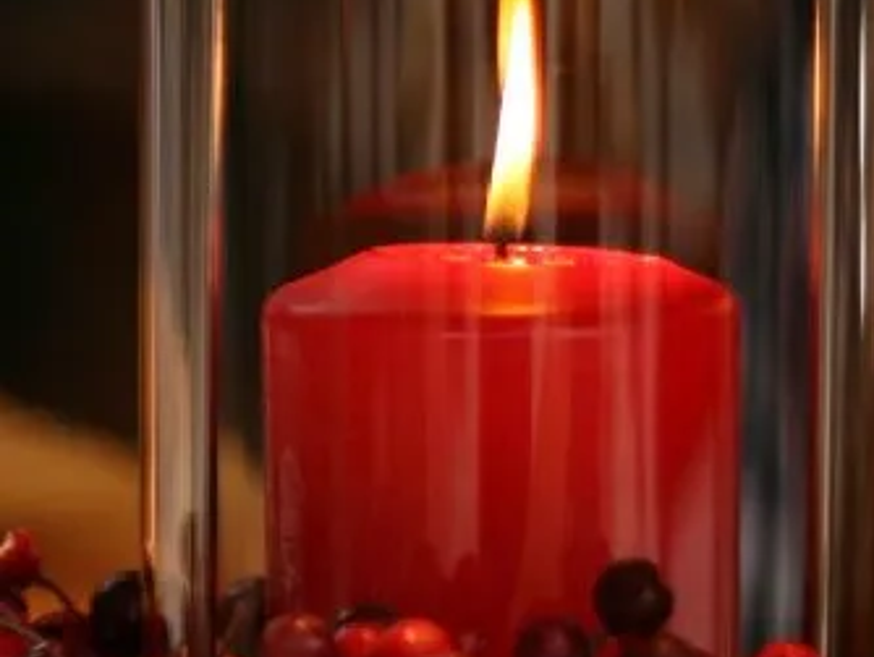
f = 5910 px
1. How far apart are the red candle at column 501, row 422 and the vertical metal rod at column 187, row 265 in real space, point to point in inches?
2.3
2. Checking: how far is the glass cylinder at column 516, row 184 from my camera right now in inches?
33.7
